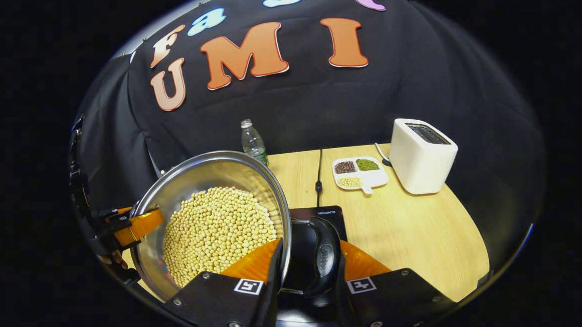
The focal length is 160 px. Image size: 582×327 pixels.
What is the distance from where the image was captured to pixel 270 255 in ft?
0.341

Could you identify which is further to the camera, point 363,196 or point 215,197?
point 363,196

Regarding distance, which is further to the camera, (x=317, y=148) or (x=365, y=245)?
(x=317, y=148)

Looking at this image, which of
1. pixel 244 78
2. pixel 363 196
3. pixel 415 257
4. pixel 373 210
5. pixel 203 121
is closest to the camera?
pixel 415 257

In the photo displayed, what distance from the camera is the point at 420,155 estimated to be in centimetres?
26.0

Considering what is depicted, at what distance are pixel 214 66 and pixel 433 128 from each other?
0.835 m

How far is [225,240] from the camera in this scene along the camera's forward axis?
17.8 centimetres

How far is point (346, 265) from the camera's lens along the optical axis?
3.25 inches

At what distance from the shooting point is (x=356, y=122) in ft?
2.038

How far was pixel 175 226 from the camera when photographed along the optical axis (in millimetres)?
198

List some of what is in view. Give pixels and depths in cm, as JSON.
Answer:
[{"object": "steel pot", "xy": [201, 178], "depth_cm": 24.0}]

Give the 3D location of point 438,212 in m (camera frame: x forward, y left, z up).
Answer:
(0.240, -0.342, -0.127)

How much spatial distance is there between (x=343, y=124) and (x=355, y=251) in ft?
2.051

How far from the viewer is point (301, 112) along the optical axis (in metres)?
0.637

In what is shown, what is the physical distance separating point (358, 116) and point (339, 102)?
105 millimetres

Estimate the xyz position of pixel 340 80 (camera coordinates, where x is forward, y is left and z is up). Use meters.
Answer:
(0.524, -0.180, 0.363)

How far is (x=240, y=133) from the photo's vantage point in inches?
28.83

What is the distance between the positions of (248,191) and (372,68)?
638 mm
